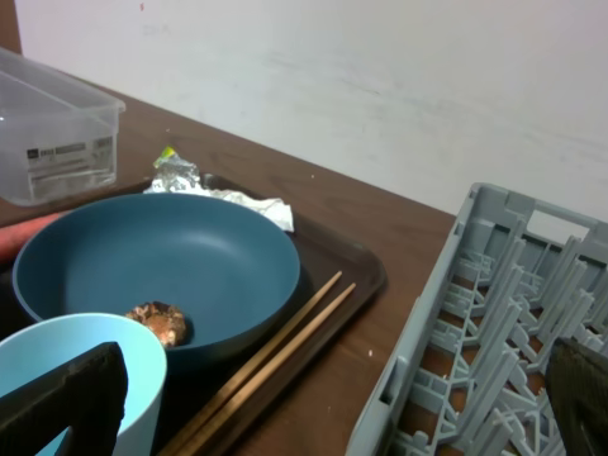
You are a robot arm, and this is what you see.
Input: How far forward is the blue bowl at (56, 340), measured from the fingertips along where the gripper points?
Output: The blue bowl at (56, 340) is 8.6 centimeters ahead.
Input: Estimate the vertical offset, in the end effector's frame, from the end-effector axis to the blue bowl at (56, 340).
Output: Move the gripper 6.3 centimeters down.
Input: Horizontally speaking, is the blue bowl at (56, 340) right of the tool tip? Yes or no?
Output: no
